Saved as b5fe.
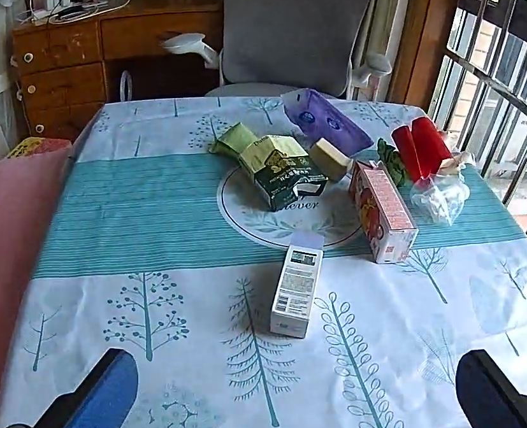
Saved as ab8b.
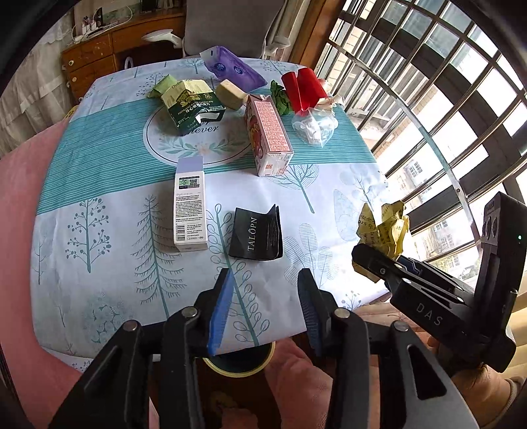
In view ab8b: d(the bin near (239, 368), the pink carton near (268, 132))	0.670 metres
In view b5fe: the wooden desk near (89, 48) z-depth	1.178 metres
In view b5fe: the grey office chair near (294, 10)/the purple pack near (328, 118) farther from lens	the grey office chair
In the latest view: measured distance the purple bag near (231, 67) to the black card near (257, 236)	0.354 metres
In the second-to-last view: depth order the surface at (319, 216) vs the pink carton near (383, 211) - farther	the surface at (319, 216)
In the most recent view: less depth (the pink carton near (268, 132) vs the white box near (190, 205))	the white box
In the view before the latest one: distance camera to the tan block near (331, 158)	0.531 metres
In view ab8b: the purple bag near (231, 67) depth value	0.327 metres
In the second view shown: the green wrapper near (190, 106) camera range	0.259 metres
